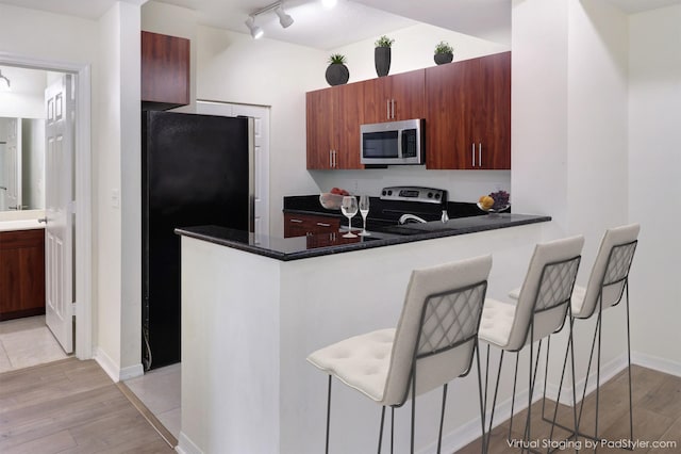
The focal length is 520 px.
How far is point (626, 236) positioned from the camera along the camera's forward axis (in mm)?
2150

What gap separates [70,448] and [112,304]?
1.06 m

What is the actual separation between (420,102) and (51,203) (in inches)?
119

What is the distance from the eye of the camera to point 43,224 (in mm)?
4582

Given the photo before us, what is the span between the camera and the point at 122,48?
122 inches

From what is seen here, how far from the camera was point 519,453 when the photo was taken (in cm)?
239

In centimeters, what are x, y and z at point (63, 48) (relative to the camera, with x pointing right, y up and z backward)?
(-177, 114, -329)

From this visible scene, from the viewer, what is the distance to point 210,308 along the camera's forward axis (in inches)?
84.5

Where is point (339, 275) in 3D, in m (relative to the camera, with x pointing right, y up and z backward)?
(0.00, -0.18, -1.91)

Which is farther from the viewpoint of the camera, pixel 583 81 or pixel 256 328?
pixel 583 81

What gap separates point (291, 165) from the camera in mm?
5309

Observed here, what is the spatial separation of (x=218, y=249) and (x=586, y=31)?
7.82ft

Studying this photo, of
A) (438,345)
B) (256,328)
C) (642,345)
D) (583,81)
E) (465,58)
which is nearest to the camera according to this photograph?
(438,345)

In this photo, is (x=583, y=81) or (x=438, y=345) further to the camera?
(x=583, y=81)

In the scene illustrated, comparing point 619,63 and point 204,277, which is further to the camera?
point 619,63

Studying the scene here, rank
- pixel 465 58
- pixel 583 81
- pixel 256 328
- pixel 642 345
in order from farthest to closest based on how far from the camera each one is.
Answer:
pixel 465 58 > pixel 642 345 > pixel 583 81 > pixel 256 328

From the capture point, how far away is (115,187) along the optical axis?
321 cm

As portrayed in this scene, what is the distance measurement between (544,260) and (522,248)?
107 centimetres

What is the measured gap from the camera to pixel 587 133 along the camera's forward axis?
2.96 metres

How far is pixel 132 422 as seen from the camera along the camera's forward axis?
2.69m

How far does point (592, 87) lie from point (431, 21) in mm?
1146

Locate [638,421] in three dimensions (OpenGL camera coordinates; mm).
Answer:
(1570, -1021, -2711)

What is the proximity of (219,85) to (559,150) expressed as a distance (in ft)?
10.1
